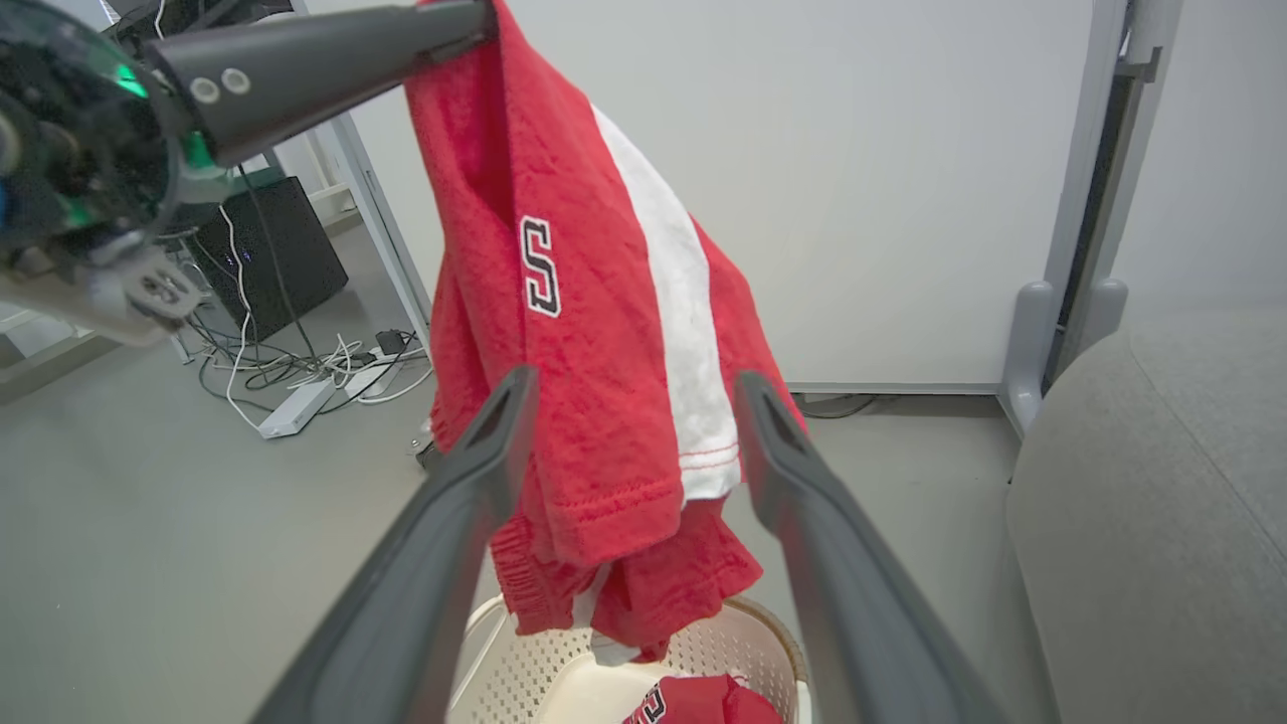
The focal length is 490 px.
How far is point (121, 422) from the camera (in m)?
1.360
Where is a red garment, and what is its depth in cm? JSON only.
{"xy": [603, 331], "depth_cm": 13.6}
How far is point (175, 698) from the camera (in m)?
0.608
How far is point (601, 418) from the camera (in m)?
0.134
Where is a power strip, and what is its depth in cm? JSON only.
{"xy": [303, 402], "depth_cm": 117.5}
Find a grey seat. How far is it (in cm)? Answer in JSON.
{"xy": [1155, 524], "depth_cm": 26.6}
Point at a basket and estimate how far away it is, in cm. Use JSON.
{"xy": [743, 643], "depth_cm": 44.3}
